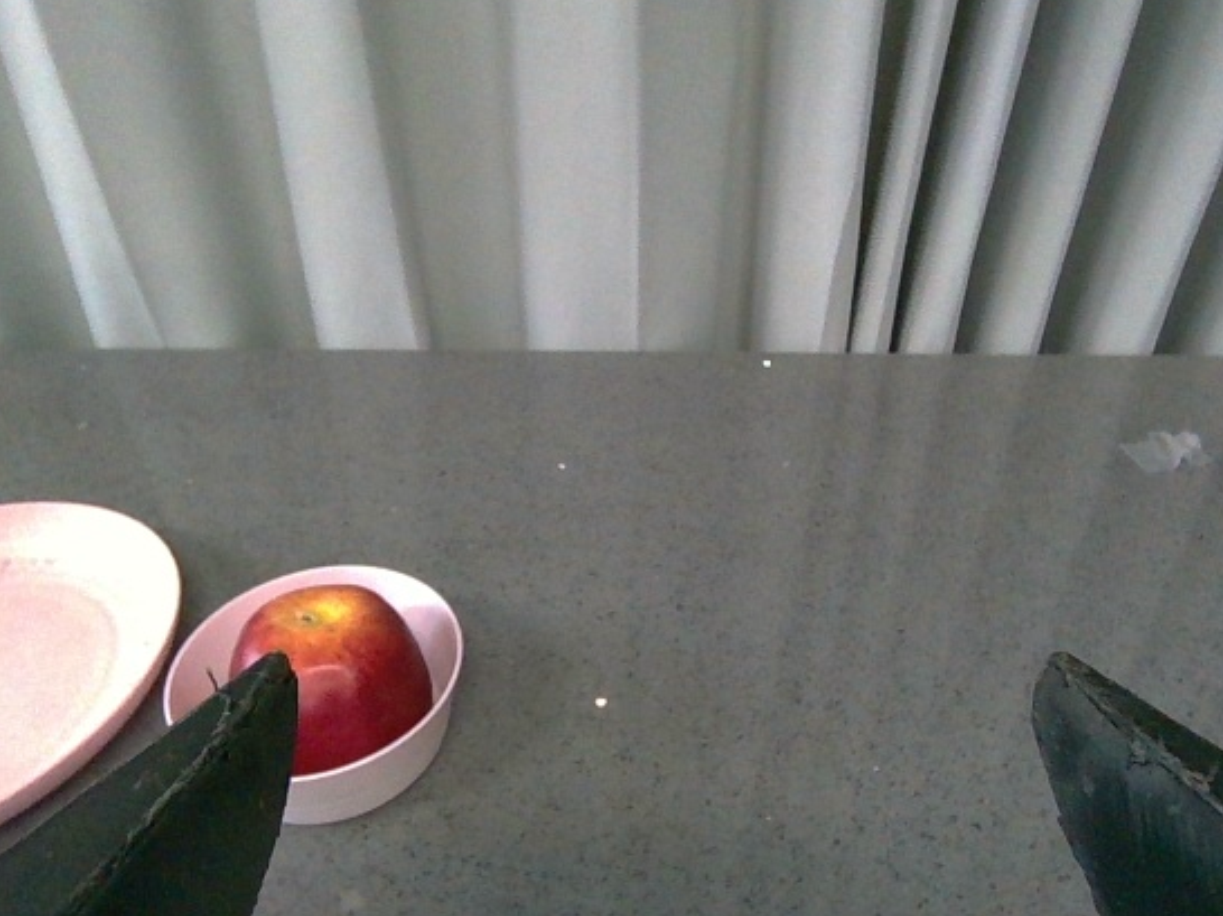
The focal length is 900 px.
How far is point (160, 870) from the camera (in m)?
0.073
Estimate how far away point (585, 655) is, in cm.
43.3
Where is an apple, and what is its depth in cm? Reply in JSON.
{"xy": [363, 681], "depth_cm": 34.2}
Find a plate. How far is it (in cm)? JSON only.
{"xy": [25, 614], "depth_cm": 45.6}
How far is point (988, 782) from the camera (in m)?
0.370
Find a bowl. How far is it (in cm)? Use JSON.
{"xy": [334, 793], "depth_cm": 34.0}
